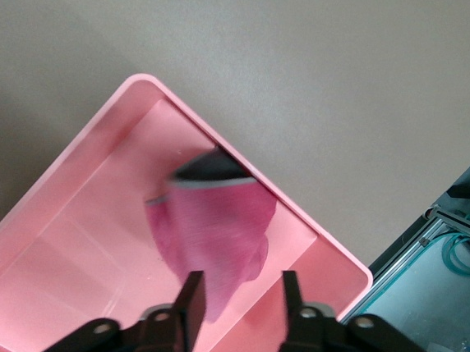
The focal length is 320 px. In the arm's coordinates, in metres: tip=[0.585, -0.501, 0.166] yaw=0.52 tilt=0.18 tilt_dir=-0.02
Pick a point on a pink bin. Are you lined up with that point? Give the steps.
Pink bin: pixel (80, 261)
Spot straight below the gripper: (229, 208)
Gap right in the picture ≈ -0.147 m
Gap up in the picture ≈ -0.059 m
Picture right, in the arm's axes = (cos(yaw), sin(yaw)) = (cos(0.52), sin(0.52)) = (0.868, 0.497)
Picture up, in the arm's axes = (-sin(yaw), cos(yaw)) = (-0.497, 0.868)
Move = gap right × picture right + gap up × picture up = -0.147 × (0.868, 0.497) + (-0.059) × (-0.497, 0.868) = (-0.098, -0.124) m
New position = tip + move = (0.585, -0.501) + (-0.098, -0.124) = (0.487, -0.625) m
Distance to move = √((-0.098)² + (-0.124)²) = 0.158 m
Lined up (within 0.02 m)? 0.158 ≥ 0.02, so no
